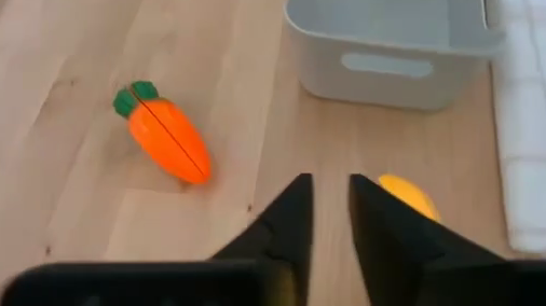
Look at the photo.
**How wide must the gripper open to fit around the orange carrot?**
3.6 centimetres

